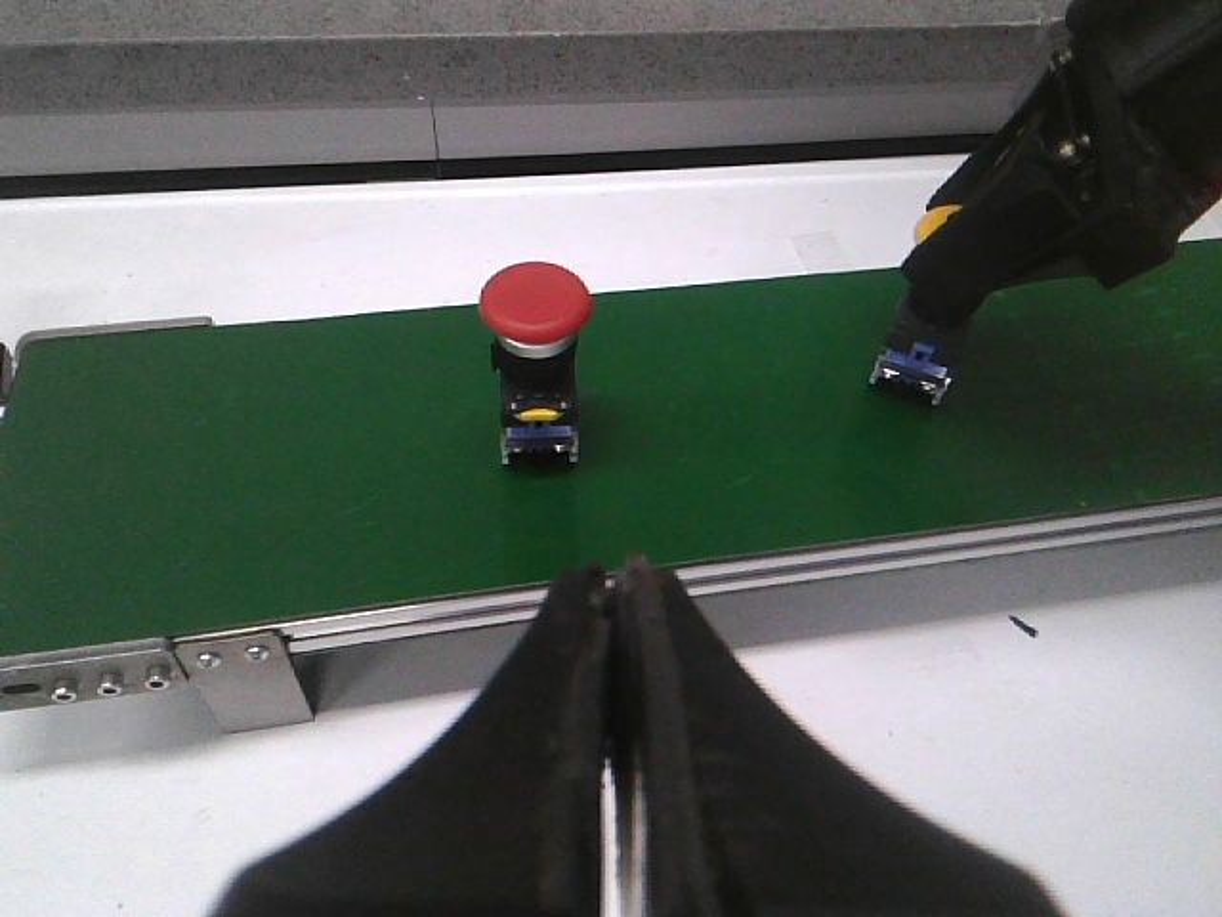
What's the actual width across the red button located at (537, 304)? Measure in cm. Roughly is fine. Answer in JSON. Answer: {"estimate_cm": 4}
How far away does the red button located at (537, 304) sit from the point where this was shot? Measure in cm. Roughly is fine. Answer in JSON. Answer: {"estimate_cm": 30}
